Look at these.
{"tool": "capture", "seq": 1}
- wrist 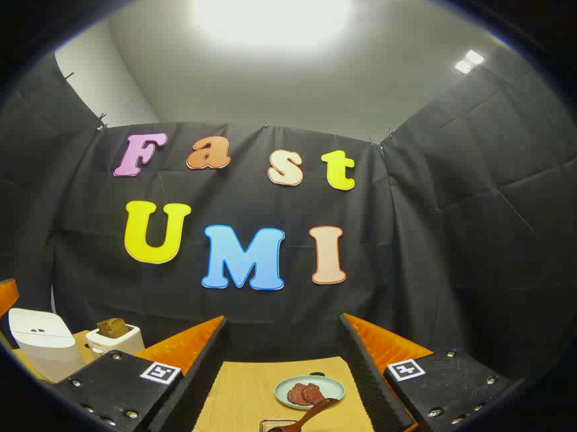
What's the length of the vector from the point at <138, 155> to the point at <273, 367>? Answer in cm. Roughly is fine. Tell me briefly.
Around 127 cm.
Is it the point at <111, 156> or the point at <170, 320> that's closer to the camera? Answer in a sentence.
The point at <170, 320> is closest.
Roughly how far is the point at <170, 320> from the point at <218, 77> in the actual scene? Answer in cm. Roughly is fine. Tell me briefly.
Straight line: 263 cm.
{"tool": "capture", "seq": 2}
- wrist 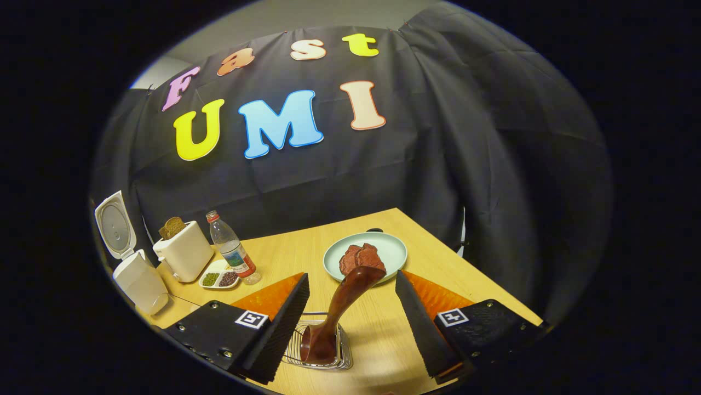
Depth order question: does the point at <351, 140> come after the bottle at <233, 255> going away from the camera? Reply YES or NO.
YES
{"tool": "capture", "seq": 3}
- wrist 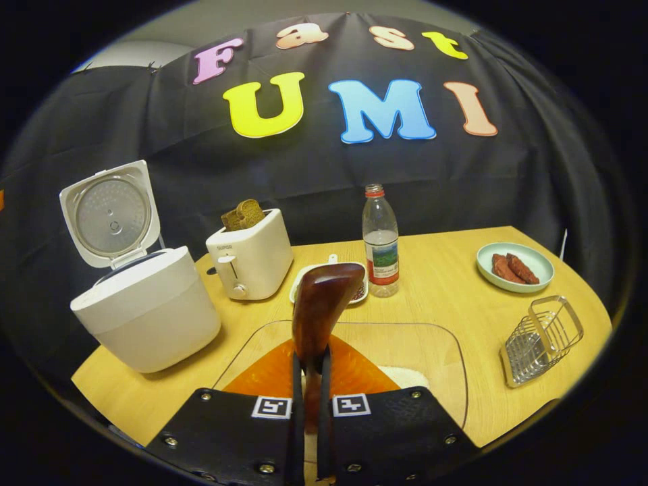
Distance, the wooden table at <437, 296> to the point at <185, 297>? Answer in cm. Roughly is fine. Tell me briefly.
roughly 42 cm
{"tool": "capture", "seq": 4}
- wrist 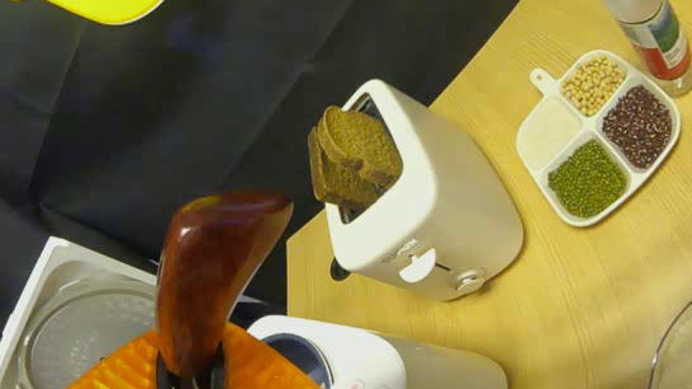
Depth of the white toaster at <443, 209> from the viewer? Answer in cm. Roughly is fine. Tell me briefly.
Looks like 33 cm.
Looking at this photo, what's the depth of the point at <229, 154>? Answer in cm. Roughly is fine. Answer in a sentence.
It's roughly 72 cm from the lens.
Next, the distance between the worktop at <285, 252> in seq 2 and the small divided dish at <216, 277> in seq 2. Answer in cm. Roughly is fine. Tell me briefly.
Roughly 25 cm.
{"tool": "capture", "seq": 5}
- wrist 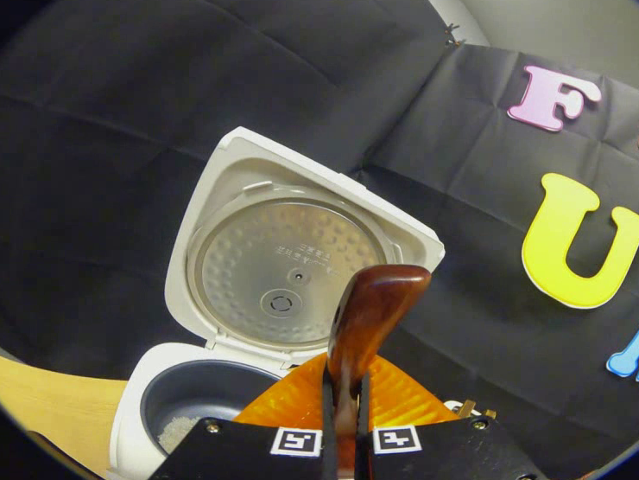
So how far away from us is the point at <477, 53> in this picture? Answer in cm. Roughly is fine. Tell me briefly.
Depth: 78 cm.
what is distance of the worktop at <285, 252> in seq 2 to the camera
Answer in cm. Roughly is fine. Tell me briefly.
Estimated at 49 cm.
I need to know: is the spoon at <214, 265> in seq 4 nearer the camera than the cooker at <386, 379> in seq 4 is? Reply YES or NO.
YES
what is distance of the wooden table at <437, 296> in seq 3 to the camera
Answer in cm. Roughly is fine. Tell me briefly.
Approximately 36 cm.
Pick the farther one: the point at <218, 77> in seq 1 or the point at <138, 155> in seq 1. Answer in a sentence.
The point at <218, 77> in seq 1 sits farther back.
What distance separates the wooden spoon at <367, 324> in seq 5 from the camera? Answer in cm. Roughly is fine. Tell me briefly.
Looks like 9 cm.
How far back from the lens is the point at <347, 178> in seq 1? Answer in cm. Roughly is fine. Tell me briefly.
Around 115 cm.
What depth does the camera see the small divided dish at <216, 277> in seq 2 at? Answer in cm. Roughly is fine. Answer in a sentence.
That's 35 cm.
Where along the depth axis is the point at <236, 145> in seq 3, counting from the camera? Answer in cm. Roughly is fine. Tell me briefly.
Around 68 cm.
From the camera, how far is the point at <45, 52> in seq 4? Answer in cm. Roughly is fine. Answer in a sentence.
I'd estimate 52 cm.
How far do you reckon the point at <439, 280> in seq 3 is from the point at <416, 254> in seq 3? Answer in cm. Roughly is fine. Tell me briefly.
About 14 cm apart.
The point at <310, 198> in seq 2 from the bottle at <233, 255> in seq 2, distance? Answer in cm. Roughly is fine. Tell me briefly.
Close to 44 cm.
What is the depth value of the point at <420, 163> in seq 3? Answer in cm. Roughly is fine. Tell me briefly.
Depth: 64 cm.
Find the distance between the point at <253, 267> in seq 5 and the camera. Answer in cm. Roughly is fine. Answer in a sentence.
I'd say 24 cm.
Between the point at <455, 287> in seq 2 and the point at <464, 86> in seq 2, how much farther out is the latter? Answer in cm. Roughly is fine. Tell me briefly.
22 cm.
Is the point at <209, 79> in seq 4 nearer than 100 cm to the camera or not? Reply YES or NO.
YES
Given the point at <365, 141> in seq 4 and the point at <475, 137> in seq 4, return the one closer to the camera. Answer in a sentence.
I'd say the point at <365, 141> in seq 4.
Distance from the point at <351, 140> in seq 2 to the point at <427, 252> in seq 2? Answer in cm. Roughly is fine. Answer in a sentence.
I'd say 55 cm.
